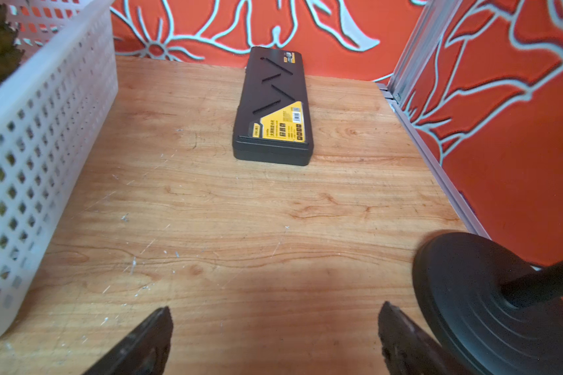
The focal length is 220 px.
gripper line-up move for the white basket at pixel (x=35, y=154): Left: 15 centimetres, up: 5 centimetres.
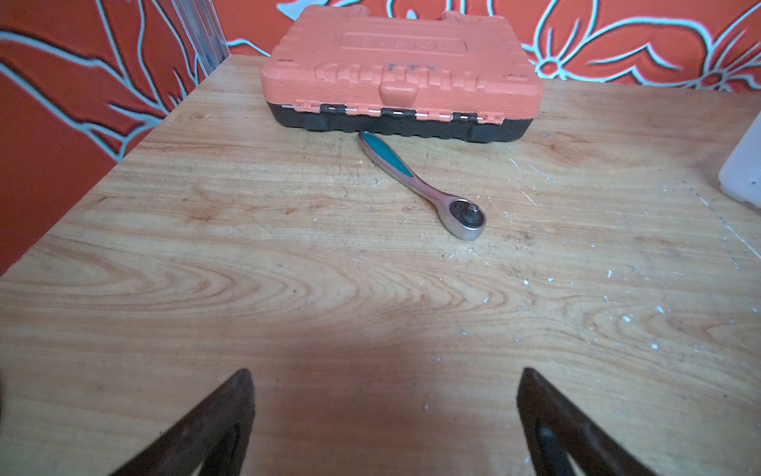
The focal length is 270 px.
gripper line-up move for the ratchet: Right: 3 centimetres, up: 1 centimetre.
